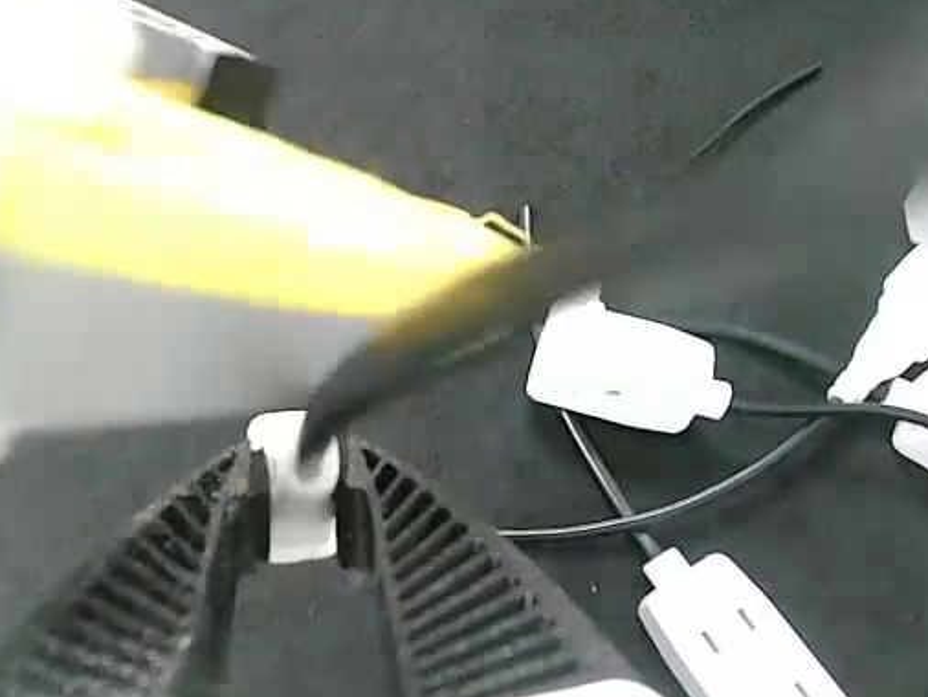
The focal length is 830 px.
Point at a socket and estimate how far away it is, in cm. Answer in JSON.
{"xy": [745, 653], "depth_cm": 22.1}
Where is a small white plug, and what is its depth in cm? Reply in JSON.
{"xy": [298, 492], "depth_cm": 12.8}
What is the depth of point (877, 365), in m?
0.26
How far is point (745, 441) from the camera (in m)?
0.26
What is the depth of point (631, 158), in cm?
30.7
